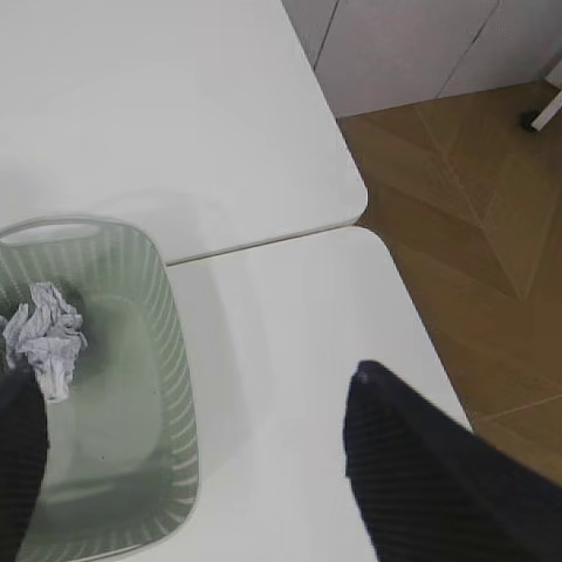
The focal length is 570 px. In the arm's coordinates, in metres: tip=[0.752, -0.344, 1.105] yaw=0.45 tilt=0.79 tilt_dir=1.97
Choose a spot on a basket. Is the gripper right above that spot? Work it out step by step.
Basket: at (122, 468)
Spot straight below the gripper: (165, 450)
Offset right in the picture ≈ -0.031 m
Offset up in the picture ≈ -0.012 m
Picture right, in the arm's axes = (cos(yaw), sin(yaw)) = (cos(0.45), sin(0.45)) = (0.900, 0.435)
Picture up, in the arm's axes = (-sin(yaw), cos(yaw)) = (-0.435, 0.900)
Move = offset right * picture right + offset up * picture up = -0.031 * (0.900, 0.435) + (-0.012) * (-0.435, 0.900) = (-0.023, -0.024) m
New position = tip + move = (0.752, -0.344) + (-0.023, -0.024) = (0.729, -0.368) m
Length of the move = sqrt((-0.023)^2 + (-0.024)^2) = 0.033 m
Lined up (within 0.02 m)? 0.033 >= 0.02, so no
